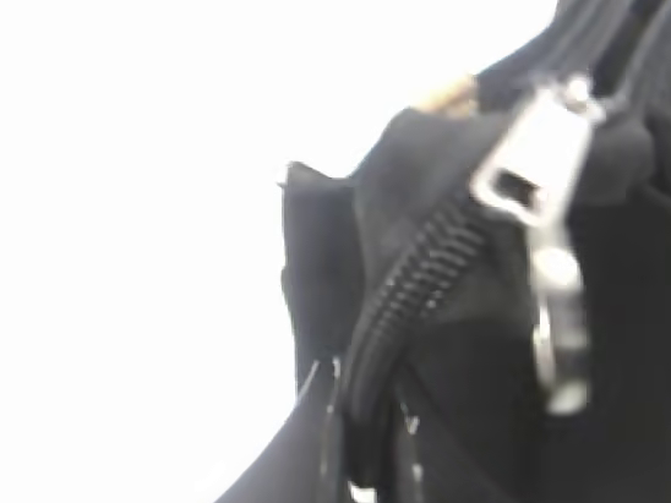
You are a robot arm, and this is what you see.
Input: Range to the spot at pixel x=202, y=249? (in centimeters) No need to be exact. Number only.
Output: 34
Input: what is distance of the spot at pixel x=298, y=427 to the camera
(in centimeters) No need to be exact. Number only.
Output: 9
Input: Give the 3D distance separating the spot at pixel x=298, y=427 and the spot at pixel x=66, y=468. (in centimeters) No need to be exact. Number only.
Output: 19
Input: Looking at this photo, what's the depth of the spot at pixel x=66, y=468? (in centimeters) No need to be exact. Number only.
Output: 24
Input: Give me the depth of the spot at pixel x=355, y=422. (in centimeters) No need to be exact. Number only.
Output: 9
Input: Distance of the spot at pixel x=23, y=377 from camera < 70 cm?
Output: yep
